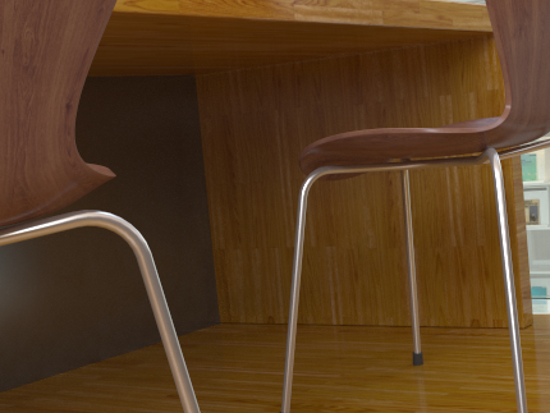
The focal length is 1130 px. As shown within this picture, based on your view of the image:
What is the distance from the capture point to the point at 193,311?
8.11 ft

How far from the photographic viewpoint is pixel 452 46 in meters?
2.16

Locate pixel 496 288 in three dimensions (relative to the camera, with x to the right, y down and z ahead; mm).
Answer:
(424, 157, 2158)

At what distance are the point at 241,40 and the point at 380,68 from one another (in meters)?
0.57

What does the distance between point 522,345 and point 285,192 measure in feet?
2.14

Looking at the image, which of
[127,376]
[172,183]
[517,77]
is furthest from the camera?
[172,183]

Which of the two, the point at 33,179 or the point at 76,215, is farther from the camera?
the point at 76,215

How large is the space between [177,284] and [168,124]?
1.12 feet

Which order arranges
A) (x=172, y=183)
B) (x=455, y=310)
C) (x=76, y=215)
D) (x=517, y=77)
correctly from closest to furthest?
(x=76, y=215) < (x=517, y=77) < (x=455, y=310) < (x=172, y=183)

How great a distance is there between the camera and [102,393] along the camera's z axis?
1.93 m

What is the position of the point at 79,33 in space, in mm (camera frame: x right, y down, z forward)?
(-138, -122, 807)

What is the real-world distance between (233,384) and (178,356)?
1.04 meters

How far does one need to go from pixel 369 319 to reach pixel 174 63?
2.18 ft

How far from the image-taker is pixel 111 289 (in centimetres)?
227

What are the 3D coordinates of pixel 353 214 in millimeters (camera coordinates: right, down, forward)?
(161, 16, 2320)

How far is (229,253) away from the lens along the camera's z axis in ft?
8.25

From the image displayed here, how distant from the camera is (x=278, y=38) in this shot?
178 centimetres

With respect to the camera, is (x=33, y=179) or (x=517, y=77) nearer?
(x=33, y=179)

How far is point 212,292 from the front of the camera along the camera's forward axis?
2.53 m

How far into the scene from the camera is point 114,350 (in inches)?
89.1

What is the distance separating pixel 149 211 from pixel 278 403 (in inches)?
29.5

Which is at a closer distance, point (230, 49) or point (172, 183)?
point (230, 49)

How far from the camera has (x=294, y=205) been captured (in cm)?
240
